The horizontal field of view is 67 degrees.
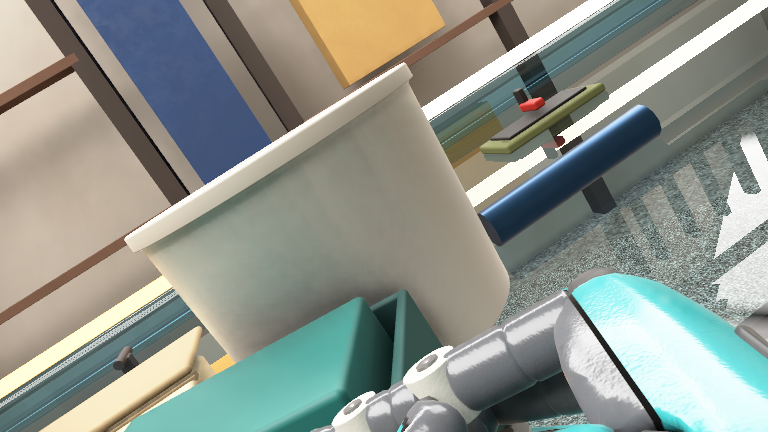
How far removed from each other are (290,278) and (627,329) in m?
0.21

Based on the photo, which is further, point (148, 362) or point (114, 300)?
point (114, 300)

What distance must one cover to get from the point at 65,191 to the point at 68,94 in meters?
0.33

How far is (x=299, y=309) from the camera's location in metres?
0.27

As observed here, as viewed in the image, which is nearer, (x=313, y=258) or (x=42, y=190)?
(x=313, y=258)

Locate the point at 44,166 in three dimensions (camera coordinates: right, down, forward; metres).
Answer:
(-1.165, -0.170, 2.001)

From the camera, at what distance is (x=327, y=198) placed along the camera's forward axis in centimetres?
26.1

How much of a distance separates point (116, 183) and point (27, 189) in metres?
0.28

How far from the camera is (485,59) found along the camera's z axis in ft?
7.60

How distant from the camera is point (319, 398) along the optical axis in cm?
18.5

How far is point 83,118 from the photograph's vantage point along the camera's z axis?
2.01 metres

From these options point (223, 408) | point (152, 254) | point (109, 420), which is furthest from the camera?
point (109, 420)

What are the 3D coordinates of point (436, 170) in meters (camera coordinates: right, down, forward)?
(0.027, -0.024, 0.302)

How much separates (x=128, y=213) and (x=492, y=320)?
6.627ft

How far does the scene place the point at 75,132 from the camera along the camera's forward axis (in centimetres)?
201.2

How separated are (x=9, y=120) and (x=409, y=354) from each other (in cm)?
219.3

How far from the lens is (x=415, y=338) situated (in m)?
0.23

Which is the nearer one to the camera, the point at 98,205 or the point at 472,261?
the point at 472,261

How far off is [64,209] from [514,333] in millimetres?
2247

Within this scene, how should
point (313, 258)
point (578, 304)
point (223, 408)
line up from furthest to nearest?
1. point (313, 258)
2. point (223, 408)
3. point (578, 304)

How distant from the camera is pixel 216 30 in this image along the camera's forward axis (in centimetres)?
207.9

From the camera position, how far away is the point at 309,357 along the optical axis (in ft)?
0.72

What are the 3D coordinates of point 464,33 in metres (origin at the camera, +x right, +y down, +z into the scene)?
(0.316, -0.715, 2.285)
